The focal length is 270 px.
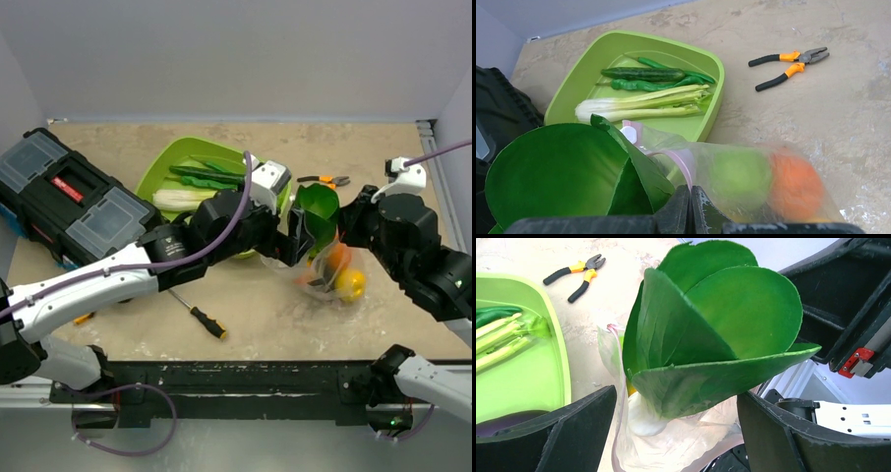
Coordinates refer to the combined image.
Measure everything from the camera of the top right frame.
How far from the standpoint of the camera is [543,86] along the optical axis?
0.754 m

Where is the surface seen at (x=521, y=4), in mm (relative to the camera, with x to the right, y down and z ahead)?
(-456, -319, 768)

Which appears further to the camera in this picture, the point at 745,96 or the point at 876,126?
the point at 745,96

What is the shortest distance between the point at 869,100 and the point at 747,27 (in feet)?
0.911

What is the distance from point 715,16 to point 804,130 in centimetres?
34.1

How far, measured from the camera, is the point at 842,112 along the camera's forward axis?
422mm

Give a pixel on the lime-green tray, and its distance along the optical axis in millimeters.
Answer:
(615, 49), 636 millimeters

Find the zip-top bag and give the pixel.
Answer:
[708,159]

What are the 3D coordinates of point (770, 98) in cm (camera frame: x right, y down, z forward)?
(16.0, -3.3, 48.0)

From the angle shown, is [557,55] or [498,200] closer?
[498,200]

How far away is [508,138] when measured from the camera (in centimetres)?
42.6

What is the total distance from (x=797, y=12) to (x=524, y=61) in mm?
796

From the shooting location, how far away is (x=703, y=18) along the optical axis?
2.058 feet

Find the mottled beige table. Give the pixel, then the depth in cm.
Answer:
[883,98], 40.7 cm

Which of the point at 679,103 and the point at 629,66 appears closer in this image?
the point at 679,103

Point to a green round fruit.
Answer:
[738, 174]

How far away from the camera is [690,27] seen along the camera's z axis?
63.2 cm

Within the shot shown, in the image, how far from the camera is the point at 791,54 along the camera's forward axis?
48.5 cm

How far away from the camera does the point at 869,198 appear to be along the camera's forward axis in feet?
1.183

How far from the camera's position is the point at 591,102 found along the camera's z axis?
59.1cm

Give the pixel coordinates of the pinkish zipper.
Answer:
[683, 161]

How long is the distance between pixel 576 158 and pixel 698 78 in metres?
0.400
